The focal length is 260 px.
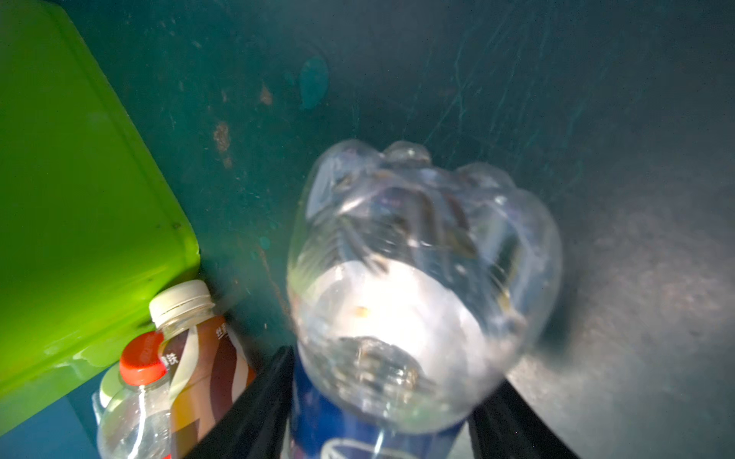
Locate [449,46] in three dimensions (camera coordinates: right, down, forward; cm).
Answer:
(2.6, -5.0, 8.4)

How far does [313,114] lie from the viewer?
4.45 inches

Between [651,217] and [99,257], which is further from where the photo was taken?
[99,257]

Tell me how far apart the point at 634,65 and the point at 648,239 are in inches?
1.73

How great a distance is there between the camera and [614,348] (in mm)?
82

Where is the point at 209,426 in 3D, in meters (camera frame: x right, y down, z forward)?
(-0.086, 0.109, 0.139)

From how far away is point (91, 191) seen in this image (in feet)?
0.48

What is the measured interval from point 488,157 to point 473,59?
29 millimetres

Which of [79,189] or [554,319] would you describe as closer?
[554,319]

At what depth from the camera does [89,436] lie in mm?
538

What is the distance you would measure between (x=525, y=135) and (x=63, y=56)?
28.0cm

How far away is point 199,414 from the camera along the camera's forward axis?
0.463 feet

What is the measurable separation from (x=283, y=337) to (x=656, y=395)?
16.4cm

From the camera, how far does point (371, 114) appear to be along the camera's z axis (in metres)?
0.10

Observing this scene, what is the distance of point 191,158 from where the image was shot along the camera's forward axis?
0.16 m

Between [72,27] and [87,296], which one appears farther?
[72,27]

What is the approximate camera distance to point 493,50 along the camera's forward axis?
7.8 centimetres

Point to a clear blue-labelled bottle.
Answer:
(417,278)
